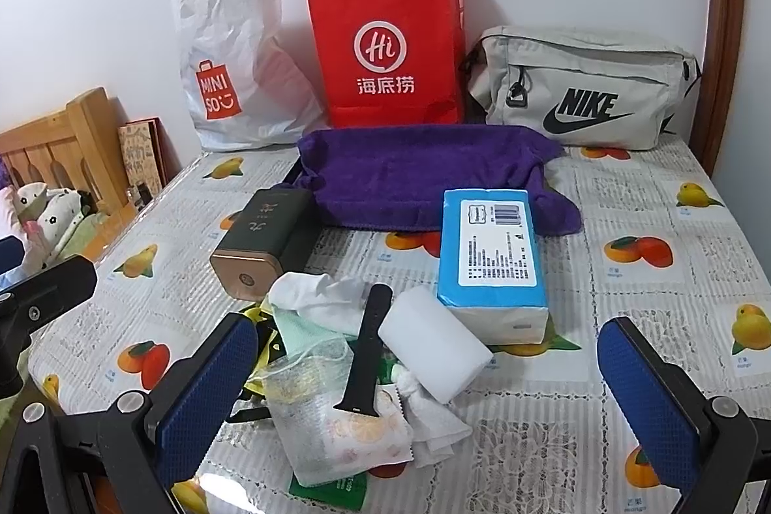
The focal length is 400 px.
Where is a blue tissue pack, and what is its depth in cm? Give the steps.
Position in the image: (490, 275)
Opposite edges: (439, 266), (540, 266)
Size in pixels = 540 − 439 = 101 px
Real size ≈ 8.6 cm
Depth = focal length × real size ÷ size in pixels = 400 × 8.6 ÷ 101 = 34.1 cm
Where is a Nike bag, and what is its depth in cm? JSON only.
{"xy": [580, 87], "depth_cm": 55.5}
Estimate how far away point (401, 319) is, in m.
0.294
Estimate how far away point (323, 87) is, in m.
0.717
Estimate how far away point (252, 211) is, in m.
0.415
